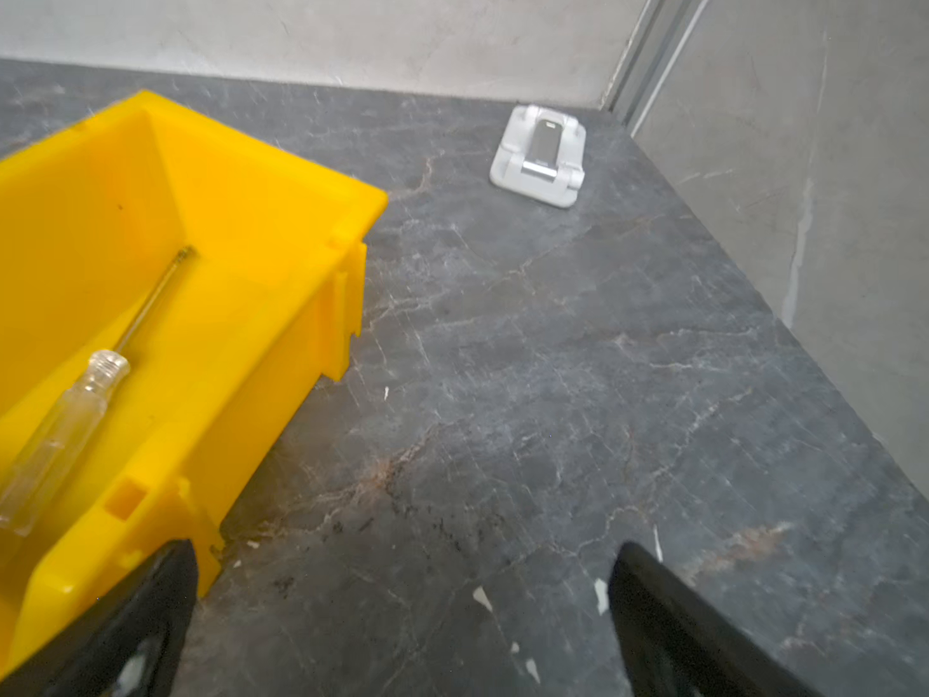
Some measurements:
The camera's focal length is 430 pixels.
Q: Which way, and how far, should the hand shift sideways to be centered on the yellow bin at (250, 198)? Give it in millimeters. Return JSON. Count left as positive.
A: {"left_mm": 75}
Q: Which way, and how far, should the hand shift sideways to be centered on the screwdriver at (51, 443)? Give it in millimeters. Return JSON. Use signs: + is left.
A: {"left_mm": 137}
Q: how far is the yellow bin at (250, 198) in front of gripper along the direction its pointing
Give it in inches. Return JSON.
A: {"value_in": 4.9}
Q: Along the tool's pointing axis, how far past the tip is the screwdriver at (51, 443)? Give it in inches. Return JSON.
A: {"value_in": 2.3}
